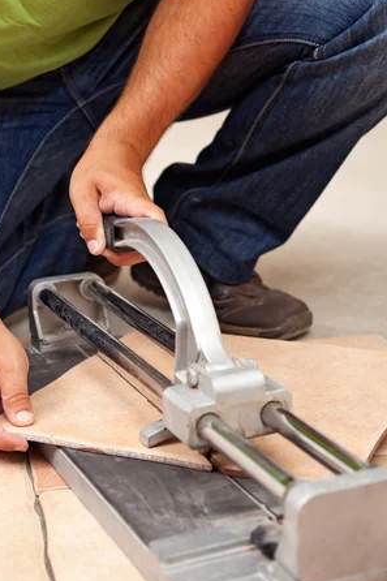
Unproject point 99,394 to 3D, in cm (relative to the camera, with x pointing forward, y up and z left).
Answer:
(137, -14, 13)

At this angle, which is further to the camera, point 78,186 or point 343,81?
point 343,81

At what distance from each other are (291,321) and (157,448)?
0.66 m

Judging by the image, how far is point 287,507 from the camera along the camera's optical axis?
87cm

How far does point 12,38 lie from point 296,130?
19.8 inches

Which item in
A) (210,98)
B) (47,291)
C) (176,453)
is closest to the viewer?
(176,453)

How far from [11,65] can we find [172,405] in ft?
2.88

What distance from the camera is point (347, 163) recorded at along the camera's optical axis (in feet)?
11.5

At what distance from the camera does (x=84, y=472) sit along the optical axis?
1167mm

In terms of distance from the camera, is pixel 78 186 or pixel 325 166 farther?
pixel 325 166

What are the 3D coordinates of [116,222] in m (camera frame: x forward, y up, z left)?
(1.24, 0.08, 0.10)

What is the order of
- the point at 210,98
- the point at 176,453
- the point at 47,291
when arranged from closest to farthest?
the point at 176,453
the point at 47,291
the point at 210,98

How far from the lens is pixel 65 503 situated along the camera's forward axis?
1.18 metres

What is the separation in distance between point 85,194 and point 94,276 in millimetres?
327

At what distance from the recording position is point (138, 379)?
125 cm

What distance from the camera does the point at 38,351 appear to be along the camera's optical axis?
1.58 metres

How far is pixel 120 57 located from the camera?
1816 millimetres

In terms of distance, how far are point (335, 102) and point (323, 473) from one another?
2.50 ft

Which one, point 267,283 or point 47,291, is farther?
point 267,283

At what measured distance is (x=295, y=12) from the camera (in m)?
1.70

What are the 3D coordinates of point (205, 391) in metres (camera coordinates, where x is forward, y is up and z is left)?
(1.04, -0.10, -0.01)

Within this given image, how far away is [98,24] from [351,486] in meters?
1.17

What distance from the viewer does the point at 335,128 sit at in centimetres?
175
